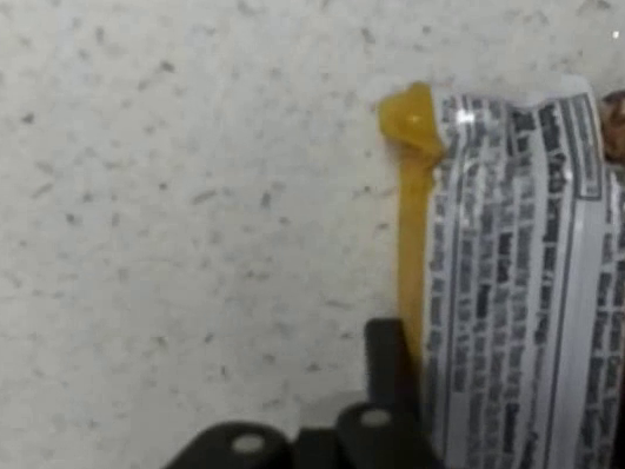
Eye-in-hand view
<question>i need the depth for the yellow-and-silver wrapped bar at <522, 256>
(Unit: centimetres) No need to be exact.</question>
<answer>14cm</answer>
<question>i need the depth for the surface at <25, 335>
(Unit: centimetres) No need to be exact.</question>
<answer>16cm</answer>
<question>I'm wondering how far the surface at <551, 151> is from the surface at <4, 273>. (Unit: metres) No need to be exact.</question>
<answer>0.10m</answer>
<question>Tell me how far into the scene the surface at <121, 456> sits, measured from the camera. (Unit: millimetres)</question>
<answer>169mm</answer>
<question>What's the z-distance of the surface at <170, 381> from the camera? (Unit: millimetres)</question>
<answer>166mm</answer>
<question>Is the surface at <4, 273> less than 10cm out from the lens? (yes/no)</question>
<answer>no</answer>
